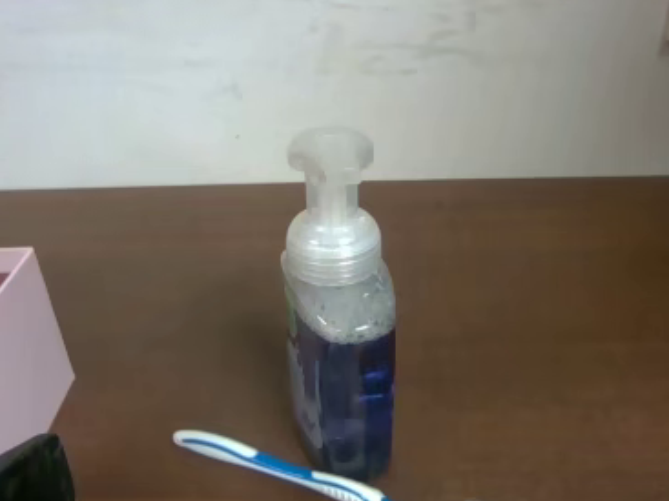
Of the two, point column 514, row 461 and point column 292, row 84, which one is farther back?

point column 292, row 84

Depth reading at point column 638, row 450 in centimeters?

30.6 centimetres

depth from camera for point column 270, row 317
Measure in centimeters.

41.9 centimetres

Depth estimate for point column 323, row 410, please. Measure in centimeters.

27.2 centimetres

Which of the two, point column 101, row 243 or point column 236, row 418, is further from the camera?

point column 101, row 243

